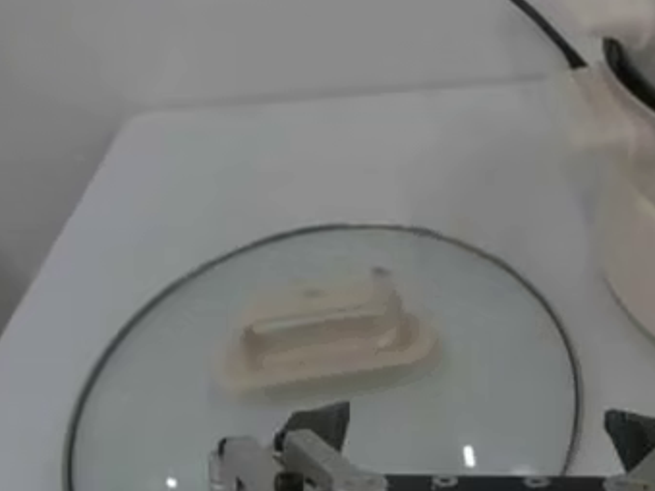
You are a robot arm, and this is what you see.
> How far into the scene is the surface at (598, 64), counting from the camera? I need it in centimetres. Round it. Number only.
35
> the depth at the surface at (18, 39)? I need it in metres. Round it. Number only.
0.63
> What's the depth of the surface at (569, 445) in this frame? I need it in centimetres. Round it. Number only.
32
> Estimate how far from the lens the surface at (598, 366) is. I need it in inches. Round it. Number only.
14
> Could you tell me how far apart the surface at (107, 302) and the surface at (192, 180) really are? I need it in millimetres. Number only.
144
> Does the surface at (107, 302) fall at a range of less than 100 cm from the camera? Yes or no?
yes
